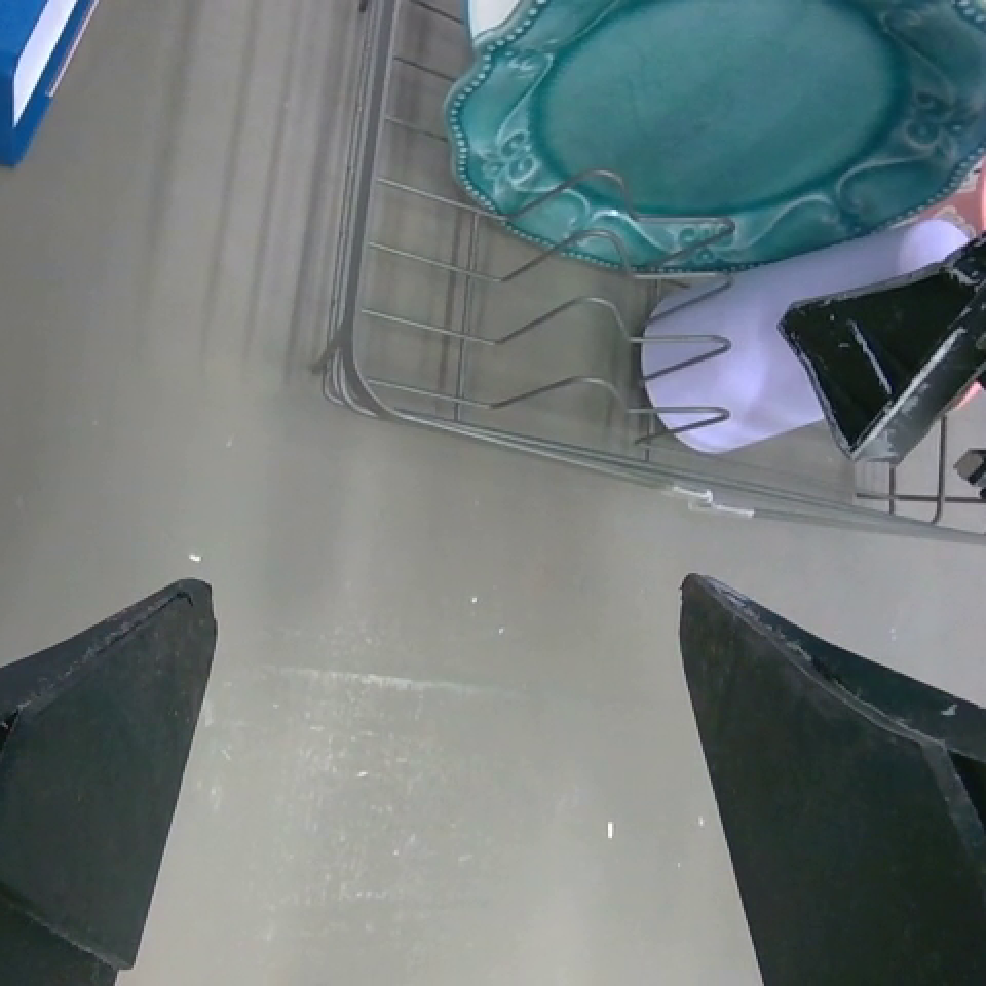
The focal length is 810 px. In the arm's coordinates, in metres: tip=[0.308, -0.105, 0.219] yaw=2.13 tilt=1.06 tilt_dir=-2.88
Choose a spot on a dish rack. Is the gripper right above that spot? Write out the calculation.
Dish rack: pixel (475, 333)
Going straight down, the gripper lands at: (219, 593)
Error right in the picture ≈ 0.117 m
Error up in the picture ≈ 0.124 m
Picture right, in the arm's axes = (cos(yaw), sin(yaw)) = (cos(2.13), sin(2.13)) = (-0.531, 0.848)
Picture up, in the arm's axes = (-sin(yaw), cos(yaw)) = (-0.848, -0.531)
Move = error right × picture right + error up × picture up = 0.117 × (-0.531, 0.848) + 0.124 × (-0.848, -0.531) = (-0.167, 0.033) m
Goal = tip + move = (0.308, -0.105) + (-0.167, 0.033) = (0.141, -0.072) m
Distance to move = √((-0.167)² + 0.033²) = 0.170 m
Lined up (within 0.02 m)? 0.170 ≥ 0.02, so no
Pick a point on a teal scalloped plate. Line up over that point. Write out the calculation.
Teal scalloped plate: pixel (767, 132)
Going straight down, the gripper lands at: (219, 593)
Error right in the picture ≈ 0.184 m
Error up in the picture ≈ 0.182 m
Picture right, in the arm's axes = (cos(yaw), sin(yaw)) = (cos(2.13), sin(2.13)) = (-0.531, 0.848)
Picture up, in the arm's axes = (-sin(yaw), cos(yaw)) = (-0.848, -0.531)
Move = error right × picture right + error up × picture up = 0.184 × (-0.531, 0.848) + 0.182 × (-0.848, -0.531) = (-0.252, 0.059) m
Goal = tip + move = (0.308, -0.105) + (-0.252, 0.059) = (0.056, -0.046) m
Distance to move = √((-0.252)² + 0.059²) = 0.259 m
Lined up already (within 0.02 m)? 0.259 ≥ 0.02, so no
